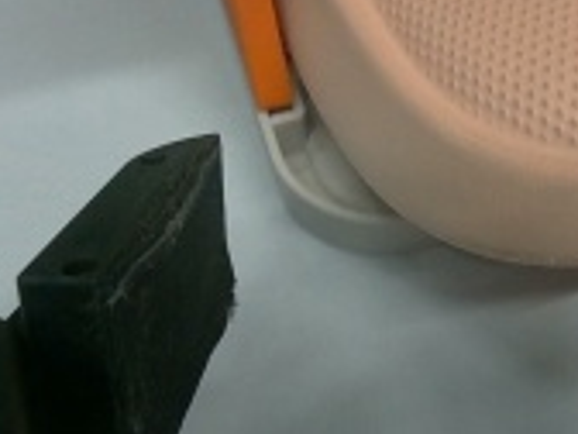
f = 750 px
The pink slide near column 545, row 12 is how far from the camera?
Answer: 11.4 centimeters
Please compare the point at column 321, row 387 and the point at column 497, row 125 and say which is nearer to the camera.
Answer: the point at column 497, row 125
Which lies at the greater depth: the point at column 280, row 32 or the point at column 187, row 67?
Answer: the point at column 187, row 67
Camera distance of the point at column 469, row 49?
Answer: 11.2 centimeters
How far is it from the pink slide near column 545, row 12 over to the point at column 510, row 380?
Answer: 6.1 centimeters
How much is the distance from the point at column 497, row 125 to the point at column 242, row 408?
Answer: 6.1 centimeters
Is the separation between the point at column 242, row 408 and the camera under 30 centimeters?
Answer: yes
